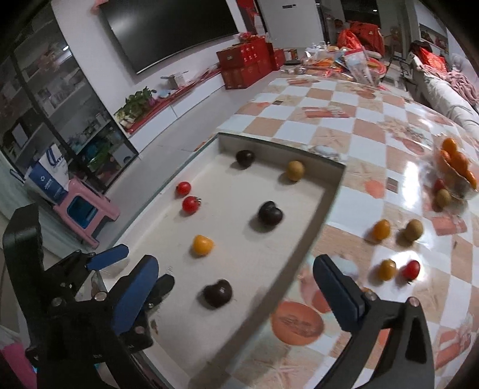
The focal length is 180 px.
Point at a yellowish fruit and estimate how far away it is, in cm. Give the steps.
Location: (295, 171)
Opposite edges: (292, 181), (298, 161)
Size in the image = sqrt((298 - 292)**2 + (181 - 161)**2) = 21 px
True size ~ 2.6 cm
Distance = focal length * true size / size in the image = 180 * 2.6 / 21 = 22.3 cm
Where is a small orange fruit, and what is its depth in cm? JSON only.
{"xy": [381, 230], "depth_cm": 14.3}
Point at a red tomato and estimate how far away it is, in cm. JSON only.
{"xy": [183, 188], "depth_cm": 25.8}
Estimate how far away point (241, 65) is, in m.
1.70
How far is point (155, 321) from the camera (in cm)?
16.3
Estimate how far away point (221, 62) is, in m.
1.75
